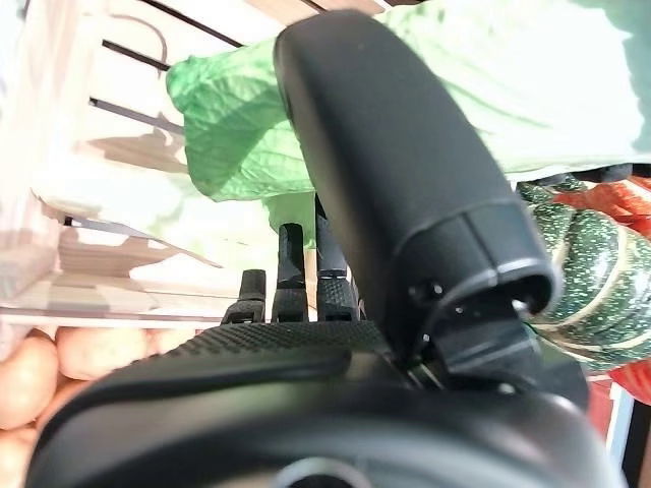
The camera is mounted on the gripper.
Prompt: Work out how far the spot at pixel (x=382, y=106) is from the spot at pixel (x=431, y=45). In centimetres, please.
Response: about 4.9 centimetres

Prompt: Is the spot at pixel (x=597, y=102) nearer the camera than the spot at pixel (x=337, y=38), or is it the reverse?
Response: the spot at pixel (x=337, y=38)

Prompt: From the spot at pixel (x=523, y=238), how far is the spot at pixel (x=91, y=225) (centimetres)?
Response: about 44.5 centimetres

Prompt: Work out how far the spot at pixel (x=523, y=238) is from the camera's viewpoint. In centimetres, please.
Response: about 5.3 centimetres

